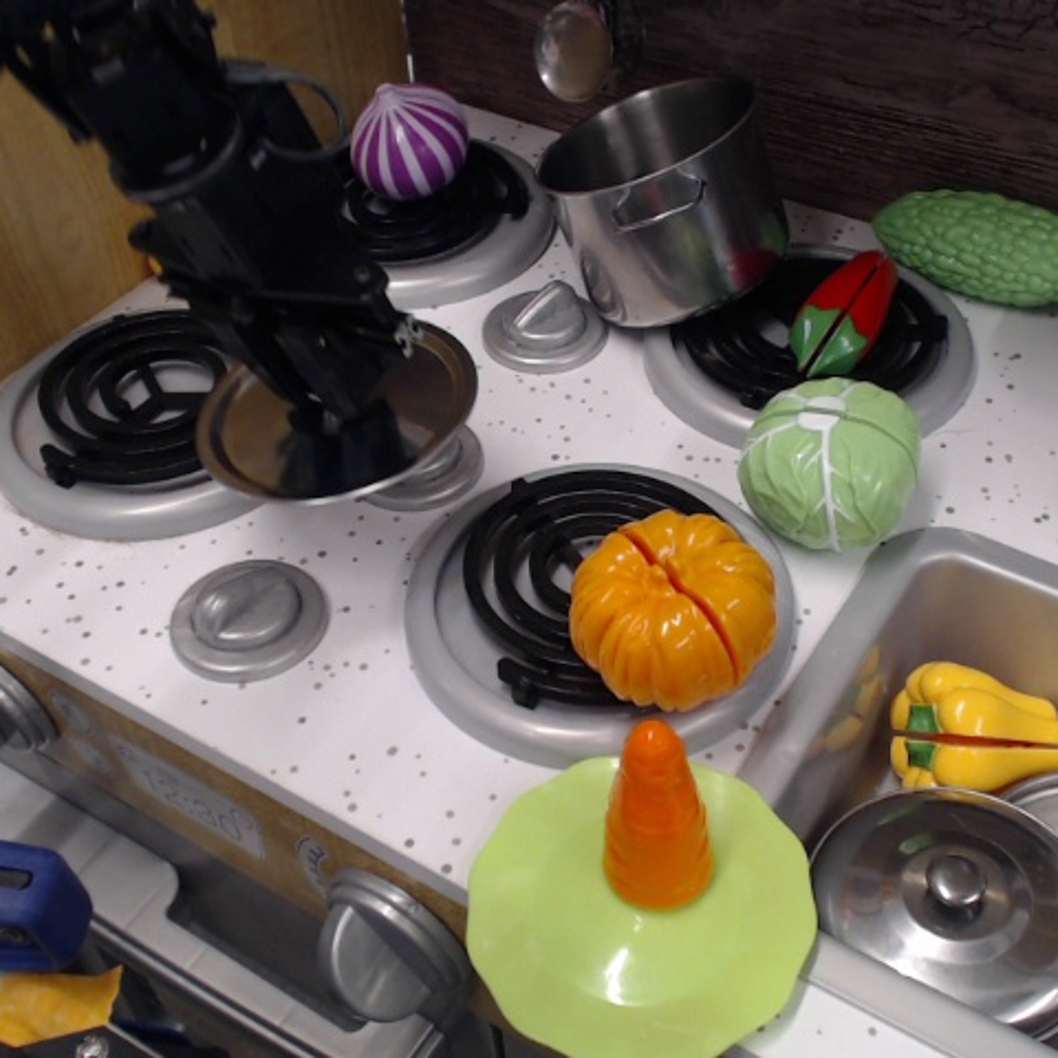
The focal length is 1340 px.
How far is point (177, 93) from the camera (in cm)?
34.9
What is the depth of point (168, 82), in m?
0.346
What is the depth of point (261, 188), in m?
0.385
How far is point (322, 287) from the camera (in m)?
0.389
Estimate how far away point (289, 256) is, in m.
0.401
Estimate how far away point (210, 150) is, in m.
0.363
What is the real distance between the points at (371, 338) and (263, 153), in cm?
6.1
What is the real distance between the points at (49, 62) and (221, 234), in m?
0.062
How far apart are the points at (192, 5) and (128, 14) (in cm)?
2.2
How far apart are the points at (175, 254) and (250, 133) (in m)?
0.059
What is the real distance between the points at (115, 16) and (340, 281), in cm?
8.9
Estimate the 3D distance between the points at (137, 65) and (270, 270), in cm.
7.3
